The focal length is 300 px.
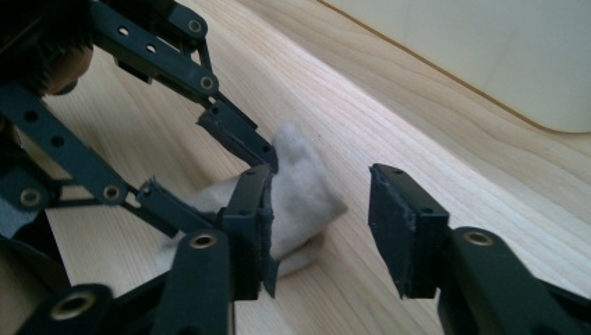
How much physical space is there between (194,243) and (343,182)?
0.366ft

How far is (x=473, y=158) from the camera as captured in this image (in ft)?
0.53

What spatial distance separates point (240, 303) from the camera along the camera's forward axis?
0.14m

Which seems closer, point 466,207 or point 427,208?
point 427,208

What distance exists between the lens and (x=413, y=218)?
70mm

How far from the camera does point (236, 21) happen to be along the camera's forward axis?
246 millimetres

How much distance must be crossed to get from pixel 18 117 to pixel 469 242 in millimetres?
133

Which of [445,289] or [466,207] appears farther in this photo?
[466,207]

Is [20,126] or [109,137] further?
[109,137]

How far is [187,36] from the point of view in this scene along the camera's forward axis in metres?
0.12

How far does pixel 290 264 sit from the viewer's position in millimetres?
143

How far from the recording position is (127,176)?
192 millimetres

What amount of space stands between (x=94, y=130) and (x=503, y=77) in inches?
10.17

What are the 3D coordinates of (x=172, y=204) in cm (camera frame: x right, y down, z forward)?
(-4.6, 1.4, 11.4)

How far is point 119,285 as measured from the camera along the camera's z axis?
15.9 centimetres

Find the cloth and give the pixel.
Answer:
[300,189]

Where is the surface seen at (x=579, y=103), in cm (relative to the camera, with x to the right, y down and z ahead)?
(12.7, -2.8, 13.5)

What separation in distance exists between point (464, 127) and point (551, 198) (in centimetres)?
5.3
